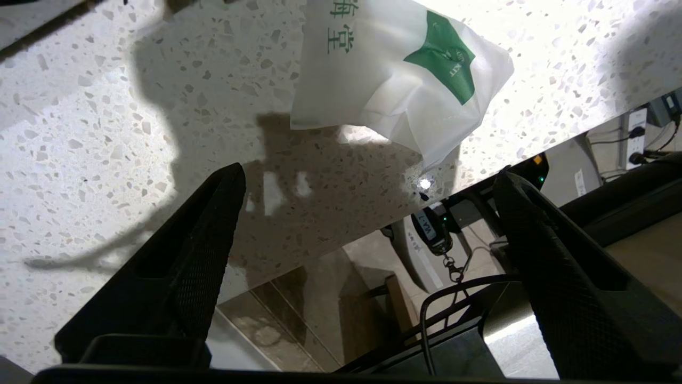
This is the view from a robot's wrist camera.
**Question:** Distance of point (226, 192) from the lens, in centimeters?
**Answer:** In camera coordinates, point (226, 192) has a depth of 11.3 cm.

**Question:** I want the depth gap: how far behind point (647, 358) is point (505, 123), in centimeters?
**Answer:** Relative to the camera, point (505, 123) is deeper than point (647, 358) by 9.4 cm.

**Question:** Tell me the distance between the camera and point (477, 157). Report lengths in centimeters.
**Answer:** The camera depth at point (477, 157) is 16.6 cm.

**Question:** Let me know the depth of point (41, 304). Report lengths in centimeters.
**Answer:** From the viewpoint of this photo, point (41, 304) is 18.5 cm away.

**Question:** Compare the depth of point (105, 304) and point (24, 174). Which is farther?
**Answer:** Between point (105, 304) and point (24, 174), the object deeper in the scene is point (24, 174).

